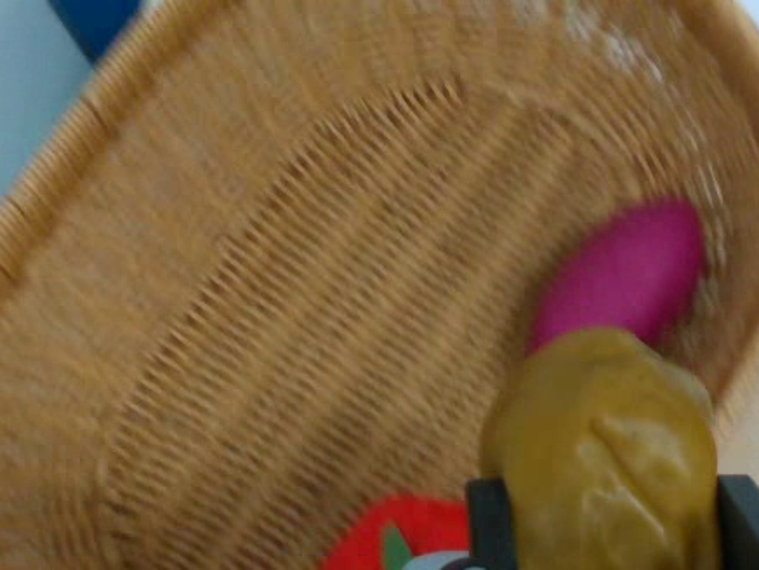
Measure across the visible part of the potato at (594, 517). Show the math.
Physical size ≈ 3.6 cm
Opposite edges: (513, 524), (714, 507)
Apparent size = √((714 − 513)² + (524 − 507)²) = 202 px
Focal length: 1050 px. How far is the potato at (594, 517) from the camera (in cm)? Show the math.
Depth = focal length × physical size ÷ apparent size = 1050 × 3.6 ÷ 202 = 18.7 cm
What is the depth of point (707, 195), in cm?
41.4
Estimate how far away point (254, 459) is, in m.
0.425
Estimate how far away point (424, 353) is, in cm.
43.3
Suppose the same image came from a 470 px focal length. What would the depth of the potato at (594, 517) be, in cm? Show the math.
Depth = focal length × physical size ÷ apparent size = 470 × 3.6 ÷ 202 = 8.4 cm
